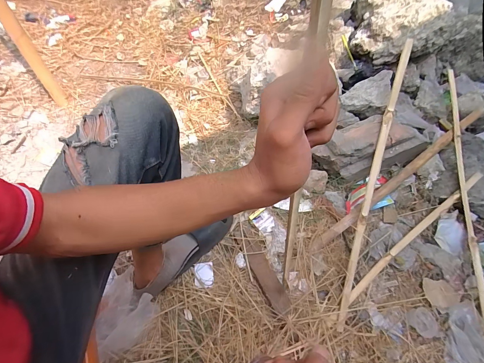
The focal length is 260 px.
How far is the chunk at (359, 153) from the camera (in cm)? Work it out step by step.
Endpoints: (315, 163), (416, 130)
True span ≈ 34.8 cm
Apparent span = √((416 - 315)² + (163 - 130)²) = 106 px
Depth = focal length × true span / apparent span = 260 × 34.8 / 106 = 85.4 cm
